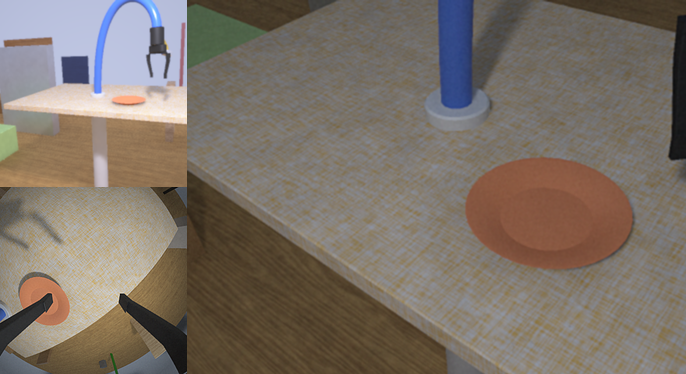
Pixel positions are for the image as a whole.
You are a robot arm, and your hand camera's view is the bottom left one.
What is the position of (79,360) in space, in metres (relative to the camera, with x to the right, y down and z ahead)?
(-0.335, 2.323, 1.745)

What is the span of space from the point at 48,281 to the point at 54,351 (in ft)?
7.830

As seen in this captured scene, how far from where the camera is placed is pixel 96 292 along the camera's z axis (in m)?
0.257

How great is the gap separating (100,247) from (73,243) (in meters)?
0.072

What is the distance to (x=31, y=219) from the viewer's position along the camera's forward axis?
0.549 ft

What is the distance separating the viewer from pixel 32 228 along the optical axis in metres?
0.178

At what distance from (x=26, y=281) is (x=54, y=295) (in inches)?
3.73

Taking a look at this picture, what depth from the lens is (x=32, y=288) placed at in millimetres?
218

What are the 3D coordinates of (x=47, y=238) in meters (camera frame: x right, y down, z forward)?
(-0.123, -0.117, 0.196)

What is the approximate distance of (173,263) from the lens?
1331mm

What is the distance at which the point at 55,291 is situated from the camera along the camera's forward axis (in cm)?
22.7

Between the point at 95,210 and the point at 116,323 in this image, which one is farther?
the point at 116,323

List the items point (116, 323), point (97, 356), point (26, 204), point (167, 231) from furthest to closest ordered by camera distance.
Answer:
1. point (97, 356)
2. point (116, 323)
3. point (167, 231)
4. point (26, 204)

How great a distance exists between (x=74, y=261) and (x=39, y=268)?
0.344 feet

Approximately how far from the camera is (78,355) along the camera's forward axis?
64.55 inches

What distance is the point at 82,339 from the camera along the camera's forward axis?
1.456m

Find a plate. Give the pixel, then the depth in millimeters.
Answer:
(37, 291), 226 millimeters
